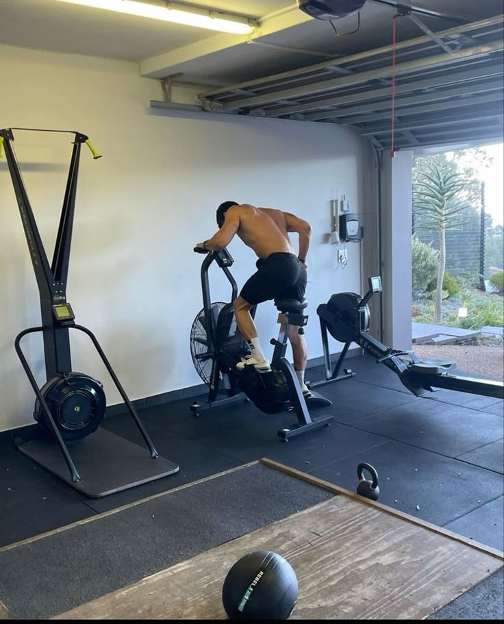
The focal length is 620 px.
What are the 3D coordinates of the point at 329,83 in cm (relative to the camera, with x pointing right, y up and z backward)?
(61, 180, -492)

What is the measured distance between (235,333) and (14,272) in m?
1.82

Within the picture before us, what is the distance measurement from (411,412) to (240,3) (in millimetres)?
3425

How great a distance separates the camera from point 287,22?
12.6 feet

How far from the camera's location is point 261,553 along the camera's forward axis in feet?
6.07

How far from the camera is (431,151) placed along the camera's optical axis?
23.1ft

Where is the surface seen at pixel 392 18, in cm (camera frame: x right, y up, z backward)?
(87, 182, -387)

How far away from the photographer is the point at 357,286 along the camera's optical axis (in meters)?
7.39

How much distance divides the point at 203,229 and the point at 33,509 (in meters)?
3.02

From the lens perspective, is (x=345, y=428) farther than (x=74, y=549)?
Yes

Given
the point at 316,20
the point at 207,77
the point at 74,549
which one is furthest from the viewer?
the point at 207,77

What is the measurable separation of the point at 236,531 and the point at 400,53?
10.8 feet

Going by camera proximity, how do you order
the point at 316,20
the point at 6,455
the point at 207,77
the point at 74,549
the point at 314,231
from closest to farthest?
1. the point at 74,549
2. the point at 316,20
3. the point at 6,455
4. the point at 207,77
5. the point at 314,231

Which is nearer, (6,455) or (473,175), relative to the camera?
(6,455)

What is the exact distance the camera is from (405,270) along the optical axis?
294 inches

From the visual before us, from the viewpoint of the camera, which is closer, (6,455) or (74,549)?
(74,549)

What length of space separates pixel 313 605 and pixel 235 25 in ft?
11.1

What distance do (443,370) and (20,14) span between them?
3.92m

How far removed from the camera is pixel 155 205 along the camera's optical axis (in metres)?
5.49

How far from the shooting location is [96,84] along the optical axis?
504cm

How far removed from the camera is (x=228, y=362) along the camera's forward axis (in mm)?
5195

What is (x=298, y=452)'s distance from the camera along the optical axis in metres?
4.45

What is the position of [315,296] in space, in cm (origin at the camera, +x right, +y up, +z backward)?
(70, 17, -692)
